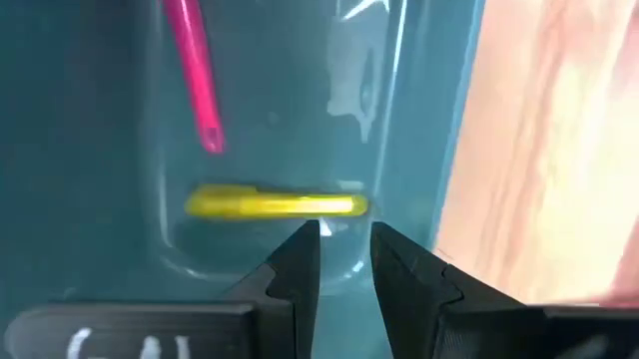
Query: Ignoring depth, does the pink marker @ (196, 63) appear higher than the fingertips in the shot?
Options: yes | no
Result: yes
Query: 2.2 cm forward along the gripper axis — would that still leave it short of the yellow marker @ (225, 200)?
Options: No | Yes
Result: Yes
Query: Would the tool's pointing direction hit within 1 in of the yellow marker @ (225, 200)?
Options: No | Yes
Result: No
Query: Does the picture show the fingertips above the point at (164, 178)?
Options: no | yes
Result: no
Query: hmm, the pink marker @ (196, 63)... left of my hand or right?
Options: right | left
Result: left
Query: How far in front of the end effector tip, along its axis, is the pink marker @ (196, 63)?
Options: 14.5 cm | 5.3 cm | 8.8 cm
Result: 5.3 cm
